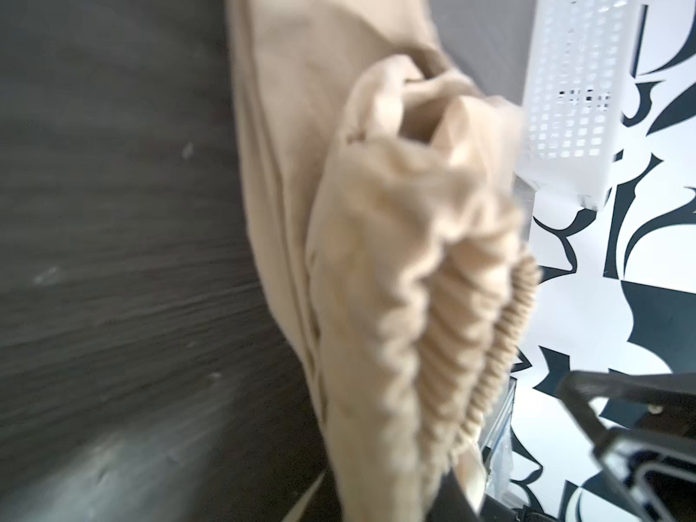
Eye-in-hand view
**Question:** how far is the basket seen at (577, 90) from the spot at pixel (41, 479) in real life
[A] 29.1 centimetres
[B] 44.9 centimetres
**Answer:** B

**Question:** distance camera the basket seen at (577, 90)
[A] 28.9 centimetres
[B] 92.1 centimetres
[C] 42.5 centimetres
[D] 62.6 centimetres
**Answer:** A

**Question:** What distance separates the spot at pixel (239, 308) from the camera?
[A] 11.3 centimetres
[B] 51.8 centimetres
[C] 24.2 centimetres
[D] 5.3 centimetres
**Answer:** A

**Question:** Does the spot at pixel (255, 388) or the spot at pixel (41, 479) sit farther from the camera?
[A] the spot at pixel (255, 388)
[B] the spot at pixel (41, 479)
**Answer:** A

